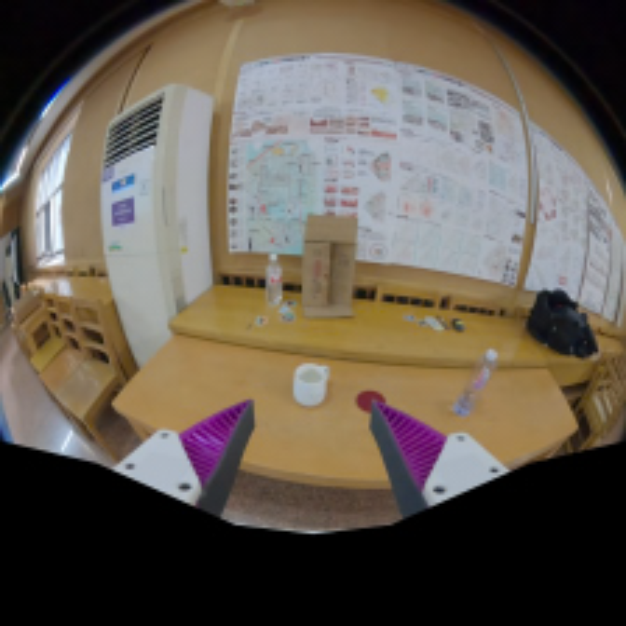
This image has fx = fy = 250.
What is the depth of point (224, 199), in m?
1.118
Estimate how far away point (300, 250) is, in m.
1.198
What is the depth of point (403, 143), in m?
0.881
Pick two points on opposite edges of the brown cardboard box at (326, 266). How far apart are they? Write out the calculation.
Real size ≈ 22.1 cm
Opposite edges: (302, 265), (352, 269)
Size in pixels = √((352 − 302)² + (269 − 265)²) = 50 px
